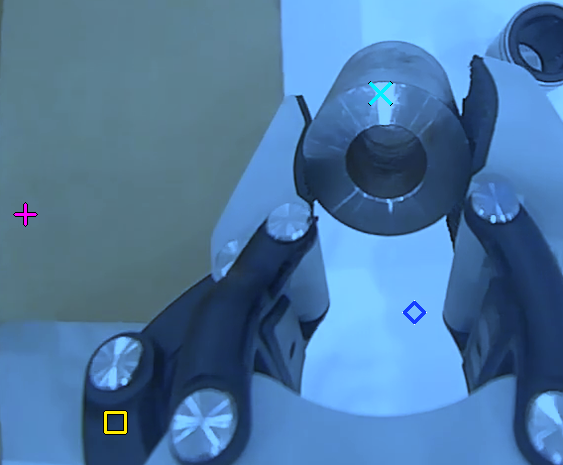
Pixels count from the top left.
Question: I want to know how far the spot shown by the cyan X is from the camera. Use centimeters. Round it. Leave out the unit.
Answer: 10

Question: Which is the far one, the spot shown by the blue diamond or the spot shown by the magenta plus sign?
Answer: spot shown by the blue diamond

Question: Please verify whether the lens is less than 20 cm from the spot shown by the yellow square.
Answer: yes

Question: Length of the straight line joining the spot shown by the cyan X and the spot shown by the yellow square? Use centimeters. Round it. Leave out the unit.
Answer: 7

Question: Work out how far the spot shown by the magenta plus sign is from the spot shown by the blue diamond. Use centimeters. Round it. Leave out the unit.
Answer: 24

